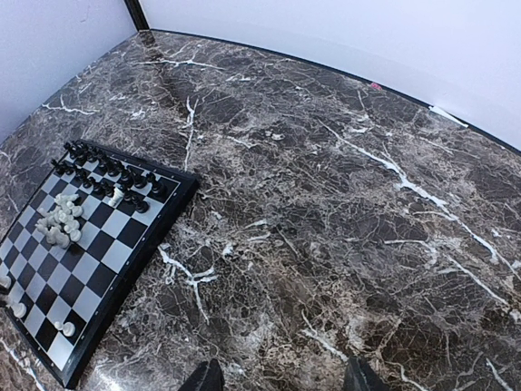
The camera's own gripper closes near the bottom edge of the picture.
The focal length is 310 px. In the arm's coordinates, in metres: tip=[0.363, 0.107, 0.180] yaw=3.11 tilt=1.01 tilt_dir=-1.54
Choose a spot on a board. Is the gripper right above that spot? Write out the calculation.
Board: pixel (79, 285)
Going straight down, the gripper lands at: (304, 387)
Offset right in the picture ≈ -0.247 m
Offset up in the picture ≈ 0.089 m
Picture right, in the arm's axes = (cos(yaw), sin(yaw)) = (cos(3.11), sin(3.11)) = (-1.000, 0.032)
Picture up, in the arm's axes = (-sin(yaw), cos(yaw)) = (-0.032, -1.000)
Move = offset right * picture right + offset up * picture up = -0.247 * (-1.000, 0.032) + 0.089 * (-0.032, -1.000) = (0.244, -0.097) m
Target = tip + move = (0.363, 0.107) + (0.244, -0.097) = (0.607, 0.010) m
Length of the move = sqrt(0.244^2 + (-0.097)^2) = 0.263 m
Lined up (within 0.02 m)? 0.263 >= 0.02, so no
